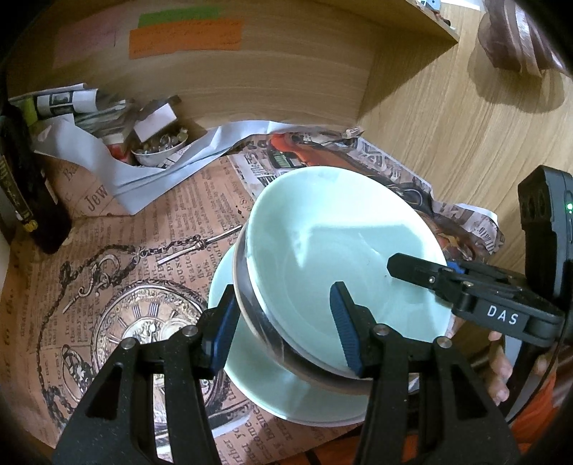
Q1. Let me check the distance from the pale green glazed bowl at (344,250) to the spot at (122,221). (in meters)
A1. approx. 0.265 meters

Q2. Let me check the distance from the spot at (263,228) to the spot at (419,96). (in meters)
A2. approx. 0.421 meters

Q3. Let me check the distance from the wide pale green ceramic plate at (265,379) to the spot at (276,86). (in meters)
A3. approx. 0.467 meters

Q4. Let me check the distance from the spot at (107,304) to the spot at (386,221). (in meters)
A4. approx. 0.266 meters

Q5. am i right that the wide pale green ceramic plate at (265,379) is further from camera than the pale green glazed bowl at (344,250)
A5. no

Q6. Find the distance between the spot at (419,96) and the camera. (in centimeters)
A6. approx. 31.0 centimeters

